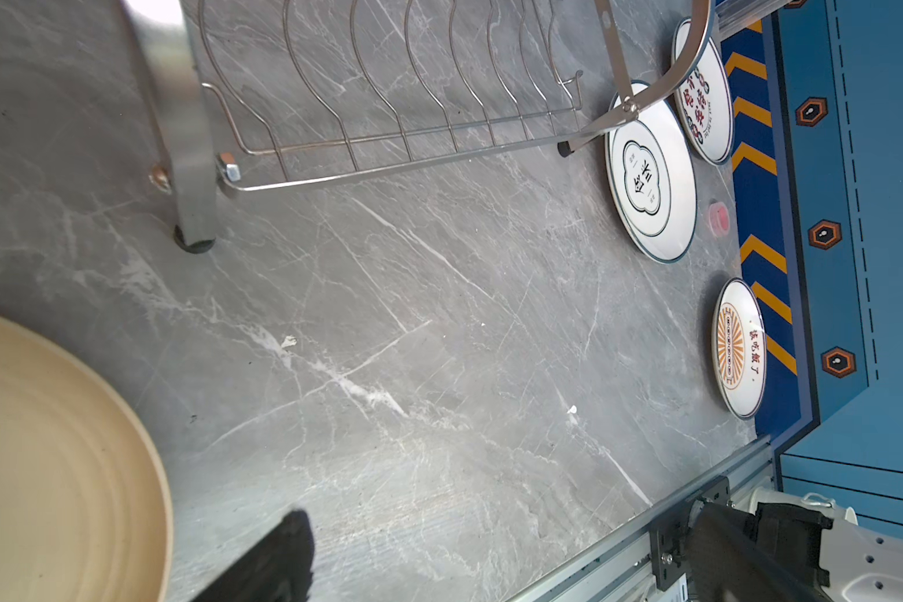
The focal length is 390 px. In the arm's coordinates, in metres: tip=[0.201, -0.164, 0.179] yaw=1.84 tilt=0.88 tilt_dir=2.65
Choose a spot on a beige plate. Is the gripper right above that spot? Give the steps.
Beige plate: pixel (65, 483)
Going straight down, the gripper lands at: (308, 439)
Offset right in the picture ≈ -0.093 m
Offset up in the picture ≈ -0.006 m
Picture right, in the arm's axes = (cos(yaw), sin(yaw)) = (cos(1.84), sin(1.84)) = (-0.266, 0.964)
Picture up, in the arm's axes = (-sin(yaw), cos(yaw)) = (-0.964, -0.266)
Move = offset right × picture right + offset up × picture up = -0.093 × (-0.266, 0.964) + (-0.006) × (-0.964, -0.266) = (0.031, -0.088) m
New position = tip + move = (0.201, -0.164) + (0.031, -0.088) = (0.232, -0.252) m
Length of the move = √(0.031² + (-0.088)²) = 0.093 m
Lined up (within 0.02 m)? 0.093 ≥ 0.02, so no
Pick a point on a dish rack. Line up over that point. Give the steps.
Dish rack: pixel (196, 169)
Going straight down, the gripper lands at: (308, 439)
Offset right in the picture ≈ -0.062 m
Offset up in the picture ≈ 0.094 m
Picture right, in the arm's axes = (cos(yaw), sin(yaw)) = (cos(1.84), sin(1.84)) = (-0.266, 0.964)
Picture up, in the arm's axes = (-sin(yaw), cos(yaw)) = (-0.964, -0.266)
Move = offset right × picture right + offset up × picture up = -0.062 × (-0.266, 0.964) + 0.094 × (-0.964, -0.266) = (-0.074, -0.085) m
New position = tip + move = (0.201, -0.164) + (-0.074, -0.085) = (0.127, -0.249) m
Length of the move = √((-0.074)² + (-0.085)²) = 0.113 m
Already lined up (within 0.02 m)? 0.113 ≥ 0.02, so no
